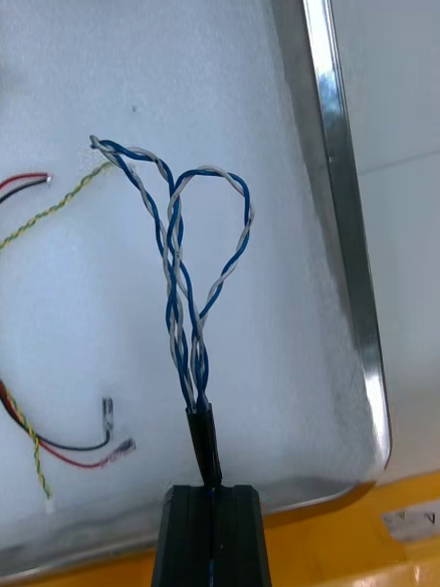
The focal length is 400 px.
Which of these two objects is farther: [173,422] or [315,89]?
[173,422]

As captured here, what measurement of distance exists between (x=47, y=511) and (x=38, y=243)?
0.157 metres

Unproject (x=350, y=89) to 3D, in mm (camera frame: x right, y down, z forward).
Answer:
(63, -98, 194)

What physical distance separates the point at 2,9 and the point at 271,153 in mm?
132

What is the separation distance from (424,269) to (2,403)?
24.2 cm

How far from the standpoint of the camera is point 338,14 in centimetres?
18.5

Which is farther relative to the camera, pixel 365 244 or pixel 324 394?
pixel 324 394

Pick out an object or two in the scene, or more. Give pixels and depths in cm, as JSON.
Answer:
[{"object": "metal tray", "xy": [344, 233], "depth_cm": 17.8}]

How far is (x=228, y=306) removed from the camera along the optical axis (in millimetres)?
209

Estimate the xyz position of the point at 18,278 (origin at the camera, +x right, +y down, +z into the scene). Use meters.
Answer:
(-0.101, -0.007, 0.197)

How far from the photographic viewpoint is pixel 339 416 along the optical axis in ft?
0.723

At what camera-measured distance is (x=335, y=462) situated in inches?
8.69

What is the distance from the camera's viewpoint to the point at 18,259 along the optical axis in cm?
19.5

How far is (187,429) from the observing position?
221mm

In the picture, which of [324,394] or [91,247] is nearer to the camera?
[91,247]

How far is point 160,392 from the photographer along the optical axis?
0.216m

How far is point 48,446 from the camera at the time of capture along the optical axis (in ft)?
0.716

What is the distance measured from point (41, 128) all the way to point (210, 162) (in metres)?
0.080
